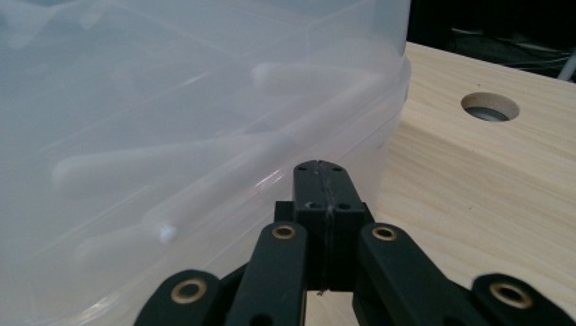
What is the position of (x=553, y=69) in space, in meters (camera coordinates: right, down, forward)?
(1.275, -0.447, 1.409)

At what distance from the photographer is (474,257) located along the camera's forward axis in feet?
0.606

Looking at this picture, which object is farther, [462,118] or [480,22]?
[480,22]

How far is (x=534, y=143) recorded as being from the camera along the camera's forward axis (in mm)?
246

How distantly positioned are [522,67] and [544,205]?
167.8 centimetres

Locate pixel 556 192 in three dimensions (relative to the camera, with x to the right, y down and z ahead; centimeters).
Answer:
(19.3, 2.1, 21.1)

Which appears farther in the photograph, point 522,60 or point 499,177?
point 522,60

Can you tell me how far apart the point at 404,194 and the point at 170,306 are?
204 millimetres

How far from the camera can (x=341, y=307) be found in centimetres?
17.3

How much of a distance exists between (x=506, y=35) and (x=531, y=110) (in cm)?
184.1

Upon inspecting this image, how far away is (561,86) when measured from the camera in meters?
0.294

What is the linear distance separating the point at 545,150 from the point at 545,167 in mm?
21

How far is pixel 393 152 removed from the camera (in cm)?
25.6

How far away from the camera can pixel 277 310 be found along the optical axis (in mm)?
50

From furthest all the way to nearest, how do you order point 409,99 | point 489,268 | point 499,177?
1. point 409,99
2. point 499,177
3. point 489,268

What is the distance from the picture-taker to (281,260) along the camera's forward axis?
0.063 metres

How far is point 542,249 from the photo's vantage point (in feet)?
0.602
